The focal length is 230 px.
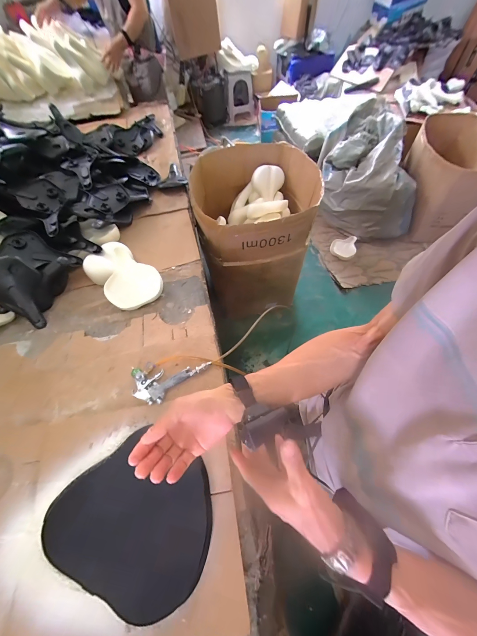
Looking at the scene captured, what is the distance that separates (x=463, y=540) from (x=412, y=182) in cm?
221.2

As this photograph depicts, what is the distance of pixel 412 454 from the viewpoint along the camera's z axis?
26.6cm

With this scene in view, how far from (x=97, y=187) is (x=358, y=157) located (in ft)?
6.144

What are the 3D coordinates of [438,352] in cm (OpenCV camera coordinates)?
(20.2, 3.5, 23.5)

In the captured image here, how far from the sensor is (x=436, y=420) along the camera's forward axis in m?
0.239

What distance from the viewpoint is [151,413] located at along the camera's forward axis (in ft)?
2.136

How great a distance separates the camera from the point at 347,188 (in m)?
1.732

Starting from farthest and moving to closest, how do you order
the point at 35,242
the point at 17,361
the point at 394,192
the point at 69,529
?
the point at 394,192 → the point at 35,242 → the point at 17,361 → the point at 69,529

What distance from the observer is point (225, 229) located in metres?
1.012

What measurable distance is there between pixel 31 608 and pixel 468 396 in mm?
859

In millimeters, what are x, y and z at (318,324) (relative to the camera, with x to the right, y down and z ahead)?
(596, 48, 1727)

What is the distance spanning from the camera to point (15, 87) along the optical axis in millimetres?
1645

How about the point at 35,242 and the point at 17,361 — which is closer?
the point at 17,361

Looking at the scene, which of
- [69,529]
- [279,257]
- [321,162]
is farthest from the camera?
[321,162]

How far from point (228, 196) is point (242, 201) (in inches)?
3.92

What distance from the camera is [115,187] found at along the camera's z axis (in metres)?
1.119

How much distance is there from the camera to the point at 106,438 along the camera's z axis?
64.0cm

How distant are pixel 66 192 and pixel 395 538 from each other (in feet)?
5.089

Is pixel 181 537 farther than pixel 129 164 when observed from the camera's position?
No

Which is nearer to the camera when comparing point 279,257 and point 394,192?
point 279,257

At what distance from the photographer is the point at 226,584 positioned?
0.516 meters

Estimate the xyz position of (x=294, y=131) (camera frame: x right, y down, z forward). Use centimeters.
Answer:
(50.1, -165.5, 206.6)

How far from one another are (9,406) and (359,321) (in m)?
1.923
